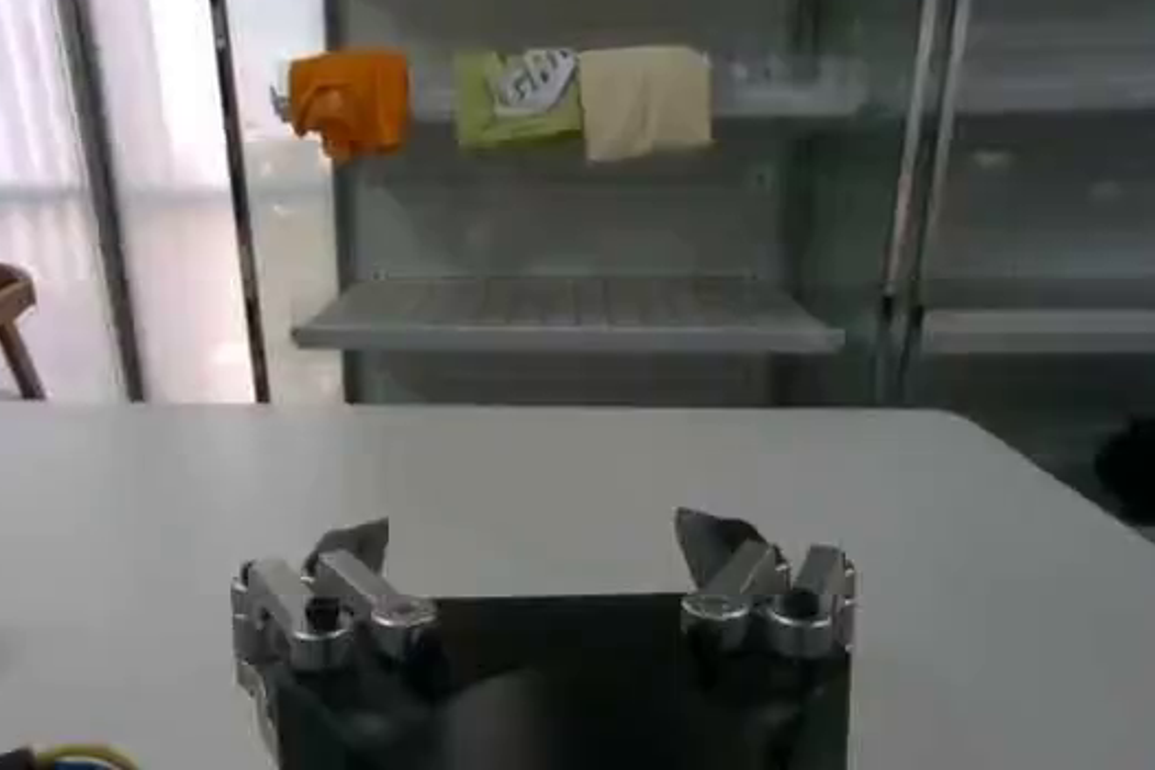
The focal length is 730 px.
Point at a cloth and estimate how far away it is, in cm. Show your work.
Pixel: (646, 84)
Opposite edges: (584, 107), (709, 96)
Size in pixels = √((709 - 584)² + (107 - 96)²) = 125 px
Actual size ≈ 18.3 cm
Distance = focal length × actual size / size in pixels = 730 × 18.3 / 125 = 106.9 cm
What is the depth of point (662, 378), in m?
1.535
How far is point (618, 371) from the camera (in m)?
1.537
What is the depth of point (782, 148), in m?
1.406
